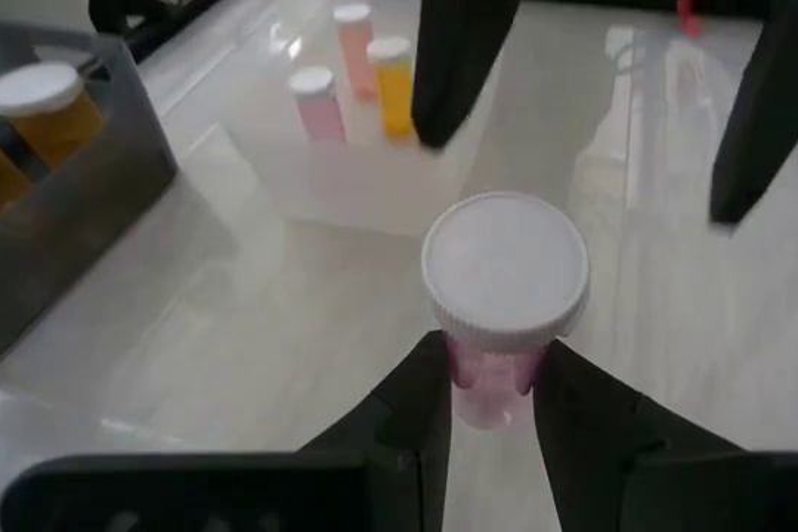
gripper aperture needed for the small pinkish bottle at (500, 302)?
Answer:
Approx. 2.4cm
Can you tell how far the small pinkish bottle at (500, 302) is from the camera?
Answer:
Approx. 7.3cm
